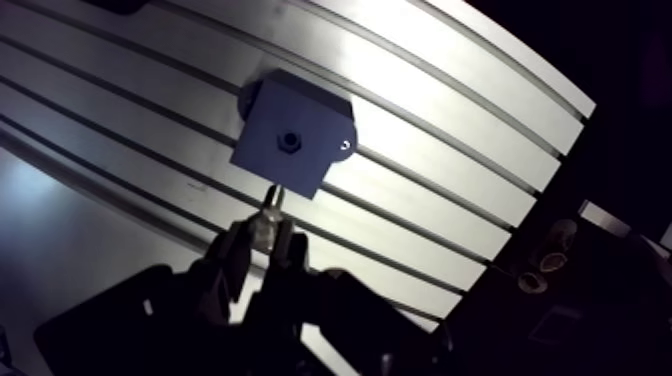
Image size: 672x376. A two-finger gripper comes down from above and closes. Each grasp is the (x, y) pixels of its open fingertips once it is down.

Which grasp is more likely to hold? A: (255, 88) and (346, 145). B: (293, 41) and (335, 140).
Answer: A

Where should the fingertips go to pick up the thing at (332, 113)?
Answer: [[246, 107], [342, 153]]

